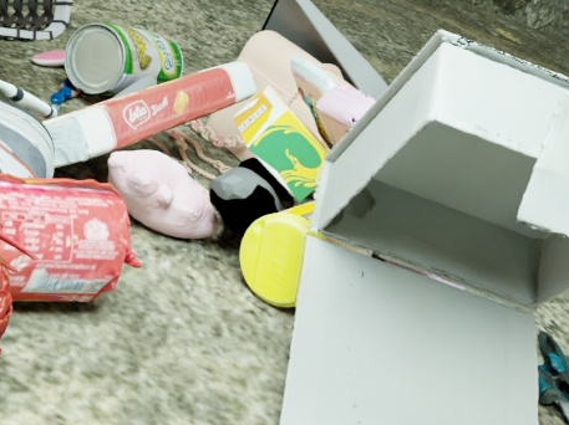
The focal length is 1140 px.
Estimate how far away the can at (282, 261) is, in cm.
83.8
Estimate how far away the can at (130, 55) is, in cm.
109.2
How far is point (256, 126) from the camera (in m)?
0.964
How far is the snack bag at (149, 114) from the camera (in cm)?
91.0
